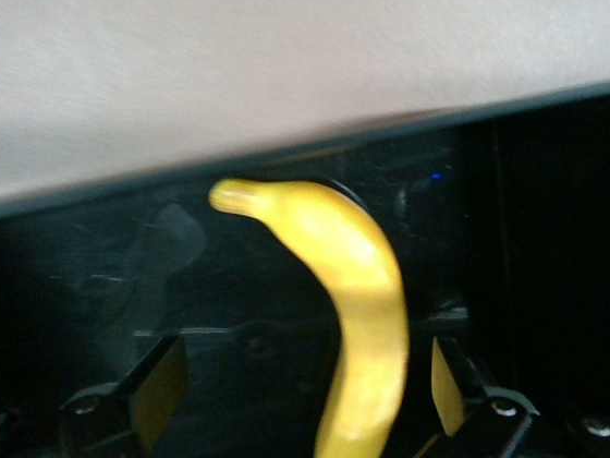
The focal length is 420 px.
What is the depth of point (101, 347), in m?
0.233
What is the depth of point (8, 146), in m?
0.209
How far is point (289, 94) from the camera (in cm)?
21.1
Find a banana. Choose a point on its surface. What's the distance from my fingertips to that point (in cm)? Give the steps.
Where the fingertips would meet: pixel (309, 360), depth ≈ 16.4 cm
Banana: pixel (361, 315), depth ≈ 17.8 cm
Ahead = object depth - fingertip depth = 17.8 - 16.4 = 1.4 cm
Right of the fingertips ≈ 2.1 cm
Down from the fingertips ≈ -1.4 cm
Total distance = sqrt(ahead^2 + right^2 + down^2) = sqrt(1.4^2 + 2.1^2 + (-1.4)^2) = 2.9 cm
